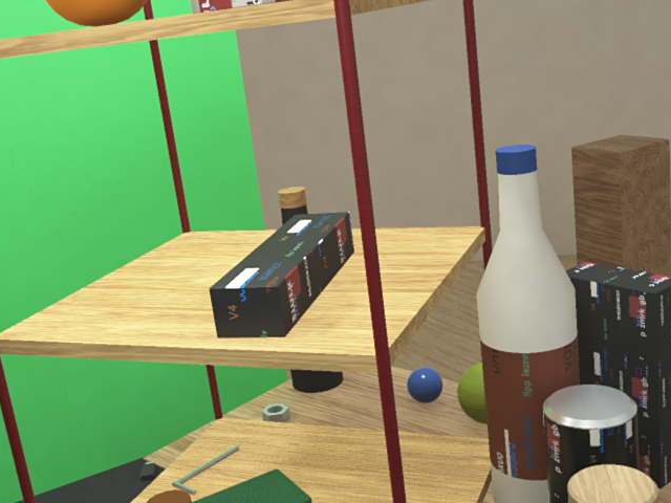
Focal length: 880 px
Please verify whether the lens is less than 15 inches from the bottle at pixel (523, 332). Return a boolean.
false
From the camera, how far is the nut at pixel (276, 413)? Give it in inches. Tell me briefly.
That's 36.9 inches.
how far away is the hex key at pixel (200, 469) from the camera in this shot
Give it in inches. Tell me briefly.
Maybe 33.0 inches.
depth of pixel (161, 294)
Give it in inches. Tell me briefly.
Close to 27.4 inches.
From the camera's viewpoint, is pixel (164, 467) closer in than pixel (448, 491)? Return a boolean.
false
